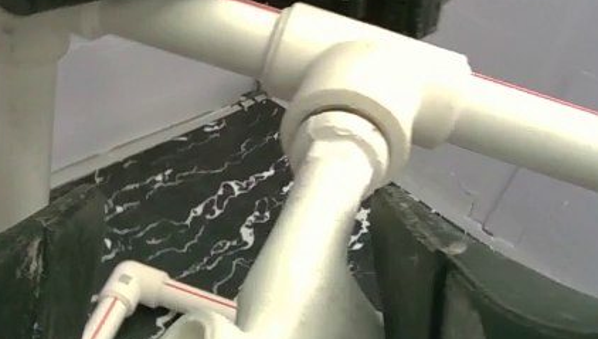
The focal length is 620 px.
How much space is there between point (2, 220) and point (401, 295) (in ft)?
0.685

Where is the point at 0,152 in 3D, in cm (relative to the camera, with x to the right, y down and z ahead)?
(-12.4, -0.7, 24.9)

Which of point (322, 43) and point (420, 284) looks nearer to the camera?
point (420, 284)

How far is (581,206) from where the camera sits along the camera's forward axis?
0.703 metres

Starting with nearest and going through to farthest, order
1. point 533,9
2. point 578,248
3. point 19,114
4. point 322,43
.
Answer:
point 322,43 < point 19,114 < point 533,9 < point 578,248

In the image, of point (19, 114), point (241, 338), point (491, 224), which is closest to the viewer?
point (241, 338)

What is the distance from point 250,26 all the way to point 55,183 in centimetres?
53.7

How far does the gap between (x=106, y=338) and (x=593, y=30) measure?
0.556m

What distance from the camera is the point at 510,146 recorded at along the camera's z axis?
20.0 cm

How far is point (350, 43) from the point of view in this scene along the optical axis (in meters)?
0.192

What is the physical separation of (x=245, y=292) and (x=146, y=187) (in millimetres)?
586

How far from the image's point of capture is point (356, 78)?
17.4 cm

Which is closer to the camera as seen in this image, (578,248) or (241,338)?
(241,338)

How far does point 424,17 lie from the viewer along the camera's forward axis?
22.2cm

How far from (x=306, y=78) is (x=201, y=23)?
0.042m

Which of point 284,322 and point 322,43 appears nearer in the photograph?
point 284,322

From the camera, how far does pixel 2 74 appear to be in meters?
0.224

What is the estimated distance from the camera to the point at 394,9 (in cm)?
22.2

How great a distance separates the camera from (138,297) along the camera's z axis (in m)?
0.553

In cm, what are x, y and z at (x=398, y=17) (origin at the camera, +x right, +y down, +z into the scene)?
(3.6, -5.5, 22.3)

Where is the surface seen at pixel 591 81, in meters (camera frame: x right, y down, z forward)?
(0.307, -0.093, 0.655)

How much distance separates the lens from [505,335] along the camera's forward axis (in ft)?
0.249

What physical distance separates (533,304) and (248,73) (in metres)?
0.144
